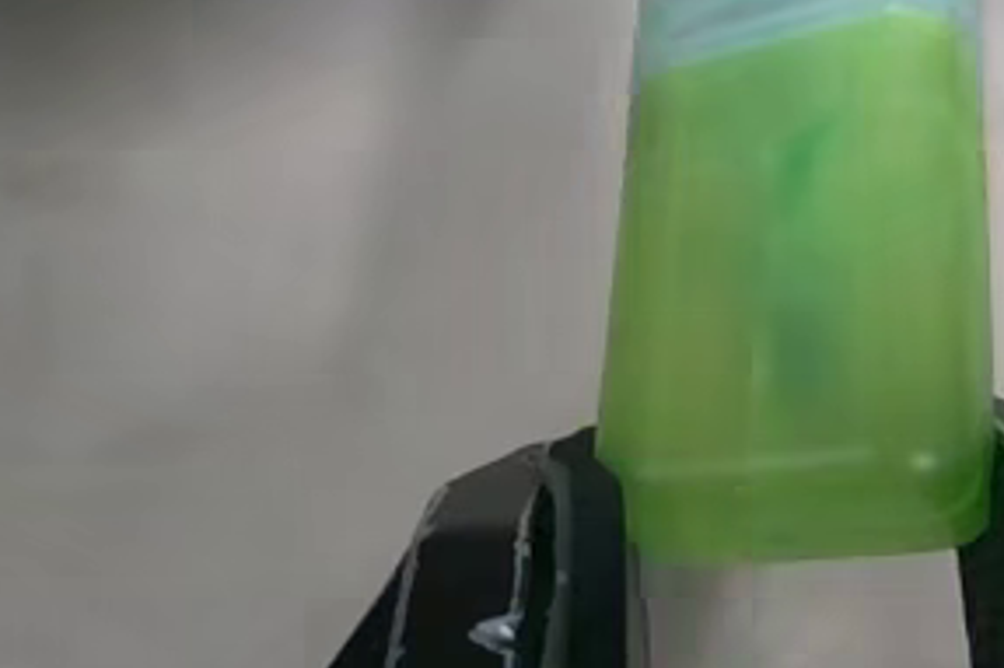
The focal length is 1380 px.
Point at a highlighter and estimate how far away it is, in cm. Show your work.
Location: (809, 5)
Endpoints: (638, 20), (977, 20)
Span in the image = 977 - 638 = 339 px
Real span: about 2.4 cm
Distance = focal length * real span / span in the image = 1380 * 2.4 / 339 = 9.8 cm
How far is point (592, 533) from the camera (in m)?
0.078
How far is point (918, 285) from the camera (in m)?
0.084
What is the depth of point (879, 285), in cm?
8.4
